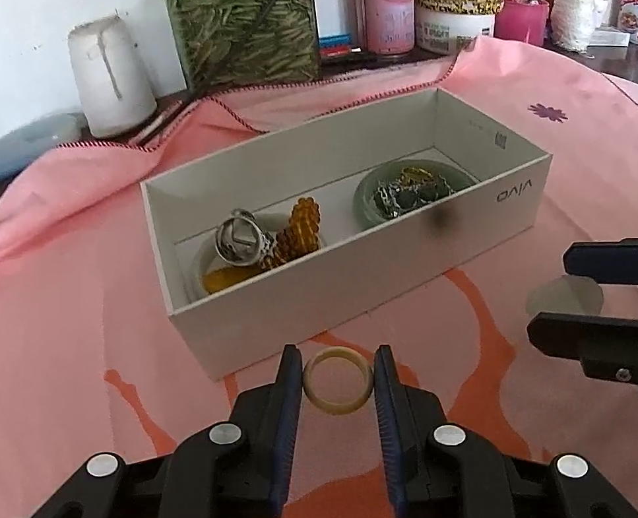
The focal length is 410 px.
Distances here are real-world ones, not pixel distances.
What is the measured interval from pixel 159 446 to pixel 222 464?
0.291 ft

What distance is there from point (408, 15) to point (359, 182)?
27.7 cm

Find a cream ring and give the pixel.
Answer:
(338, 378)

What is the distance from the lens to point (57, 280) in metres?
0.215

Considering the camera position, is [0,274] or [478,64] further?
[478,64]

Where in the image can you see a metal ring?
(241, 236)

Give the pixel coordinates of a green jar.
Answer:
(241, 5)

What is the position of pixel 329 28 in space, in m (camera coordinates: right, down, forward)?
(0.010, -0.272, 0.424)

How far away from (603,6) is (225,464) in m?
0.709

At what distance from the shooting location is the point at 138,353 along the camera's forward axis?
17.4 cm

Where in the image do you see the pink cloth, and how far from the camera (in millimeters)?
[7, 335], 187 millimeters

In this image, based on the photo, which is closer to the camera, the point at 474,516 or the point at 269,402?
the point at 474,516

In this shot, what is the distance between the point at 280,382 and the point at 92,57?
0.350 m

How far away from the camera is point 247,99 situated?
29.7 centimetres

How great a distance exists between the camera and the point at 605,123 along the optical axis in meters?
0.275

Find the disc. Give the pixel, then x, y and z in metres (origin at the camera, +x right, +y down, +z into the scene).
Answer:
(565,295), at (0.097, 0.015, 0.139)

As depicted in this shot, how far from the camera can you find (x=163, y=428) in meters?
0.147

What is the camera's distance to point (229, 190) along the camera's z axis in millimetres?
213

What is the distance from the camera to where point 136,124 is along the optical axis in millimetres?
355

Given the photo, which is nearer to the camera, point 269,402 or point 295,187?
point 269,402

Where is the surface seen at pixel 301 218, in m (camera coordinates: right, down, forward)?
(-0.008, -0.019, 0.191)

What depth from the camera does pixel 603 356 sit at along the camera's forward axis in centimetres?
9.6

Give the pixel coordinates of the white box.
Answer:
[469, 229]
